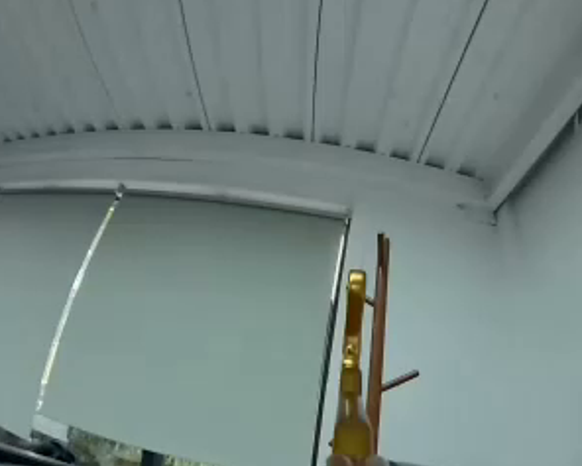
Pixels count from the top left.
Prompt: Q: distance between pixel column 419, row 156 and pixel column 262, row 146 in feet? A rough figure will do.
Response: Roughly 3 ft in a straight line.

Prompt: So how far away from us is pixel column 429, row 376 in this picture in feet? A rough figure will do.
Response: Pixel column 429, row 376 sits about 4 ft away.

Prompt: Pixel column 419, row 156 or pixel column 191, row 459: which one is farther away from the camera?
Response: Pixel column 419, row 156 lies farther out.

